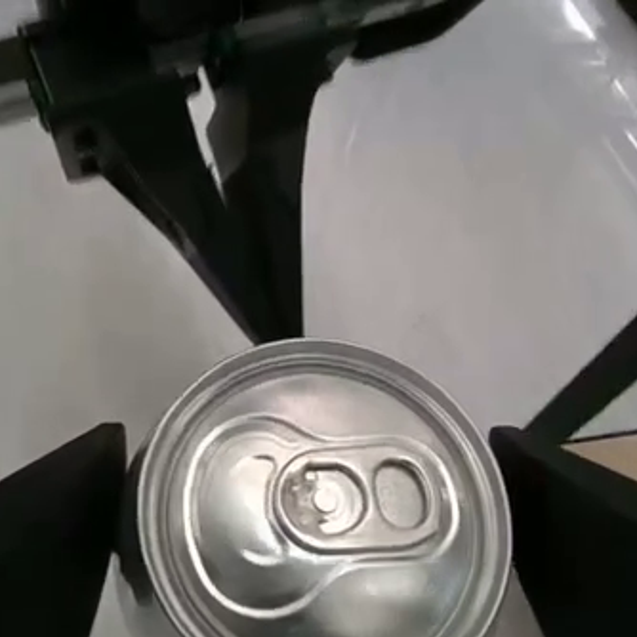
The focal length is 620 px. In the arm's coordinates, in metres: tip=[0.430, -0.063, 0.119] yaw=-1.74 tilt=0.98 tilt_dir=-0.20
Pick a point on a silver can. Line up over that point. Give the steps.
Silver can: at (313, 569)
Spot straight below the gripper: (312, 452)
Offset right in the image ~ -0.003 m
Offset up in the image ~ -0.025 m
Image right, in the arm's axes = (cos(yaw), sin(yaw)) = (cos(-1.74), sin(-1.74)) = (-0.168, -0.986)
Image up, in the arm's axes = (-sin(yaw), cos(yaw)) = (0.986, -0.168)
Move = offset right * image right + offset up * image up = -0.003 * (-0.168, -0.986) + (-0.025) * (0.986, -0.168) = (-0.024, 0.007) m
Target = tip + move = (0.430, -0.063) + (-0.024, 0.007) = (0.406, -0.056) m
Distance to move = sqrt((-0.024)**2 + 0.007**2) = 0.025 m
Lined up before the move (within 0.02 m)? 0.025 >= 0.02, so no
